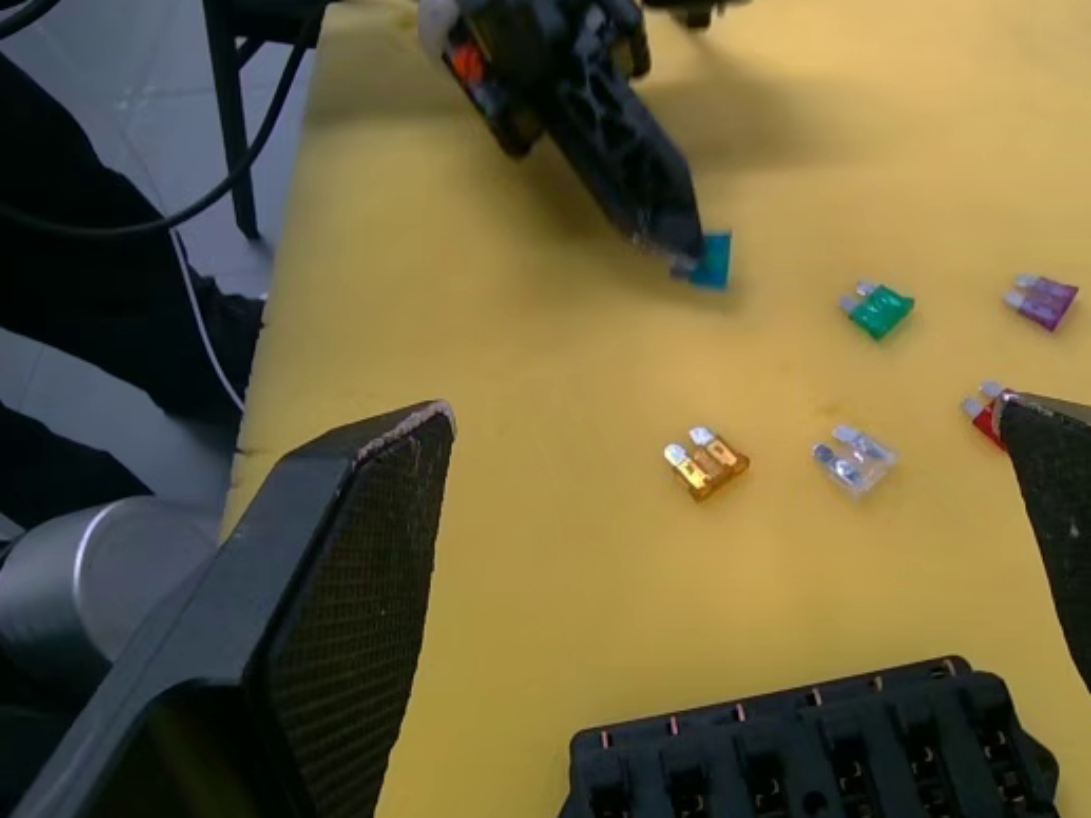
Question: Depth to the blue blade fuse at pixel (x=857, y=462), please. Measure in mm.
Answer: approximately 231 mm

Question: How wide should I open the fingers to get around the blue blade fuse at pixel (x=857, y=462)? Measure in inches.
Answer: approximately 0.7 in

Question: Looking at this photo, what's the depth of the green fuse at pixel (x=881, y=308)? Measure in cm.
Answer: approximately 26.1 cm

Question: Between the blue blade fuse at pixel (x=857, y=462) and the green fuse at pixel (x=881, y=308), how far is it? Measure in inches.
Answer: approximately 2.2 in

